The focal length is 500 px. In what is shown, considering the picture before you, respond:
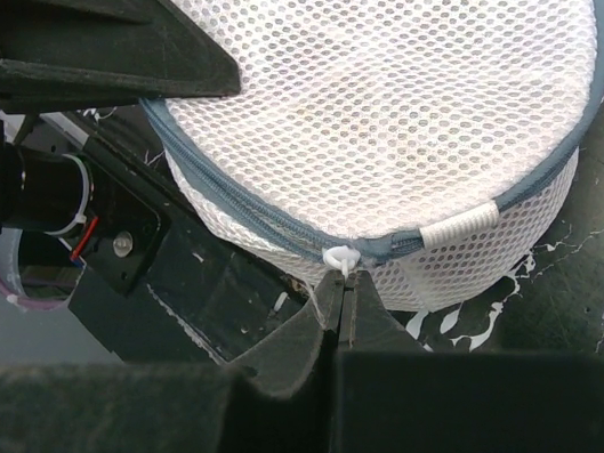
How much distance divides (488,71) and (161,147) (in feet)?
0.94

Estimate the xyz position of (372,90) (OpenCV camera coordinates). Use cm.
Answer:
(2.5, -4.7, 17.1)

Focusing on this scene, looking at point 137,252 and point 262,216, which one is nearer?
point 262,216

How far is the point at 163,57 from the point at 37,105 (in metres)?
0.05

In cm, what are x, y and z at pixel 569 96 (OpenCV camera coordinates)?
(8.2, -4.0, 14.3)

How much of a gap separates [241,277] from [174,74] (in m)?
0.19

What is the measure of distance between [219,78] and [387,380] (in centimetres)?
16.4

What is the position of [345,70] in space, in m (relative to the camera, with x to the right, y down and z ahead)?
(0.016, -0.056, 0.177)

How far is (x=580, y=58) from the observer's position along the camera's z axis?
144mm

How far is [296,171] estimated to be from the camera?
0.16 meters

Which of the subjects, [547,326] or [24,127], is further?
[24,127]

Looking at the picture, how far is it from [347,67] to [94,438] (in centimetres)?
16.4

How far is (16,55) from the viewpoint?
6.07 inches

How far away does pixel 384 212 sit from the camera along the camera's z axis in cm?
14.8

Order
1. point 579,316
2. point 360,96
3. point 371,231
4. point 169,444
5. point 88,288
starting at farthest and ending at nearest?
point 88,288, point 579,316, point 360,96, point 371,231, point 169,444

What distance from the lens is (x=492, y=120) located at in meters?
0.15

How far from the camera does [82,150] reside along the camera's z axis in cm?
43.8

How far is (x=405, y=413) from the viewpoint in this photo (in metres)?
0.03

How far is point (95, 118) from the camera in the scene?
43.8 centimetres

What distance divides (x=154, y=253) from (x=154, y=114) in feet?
0.74

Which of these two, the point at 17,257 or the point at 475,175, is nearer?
the point at 475,175

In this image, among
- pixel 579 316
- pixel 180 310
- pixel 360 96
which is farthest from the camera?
pixel 180 310

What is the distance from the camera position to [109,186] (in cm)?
41.0
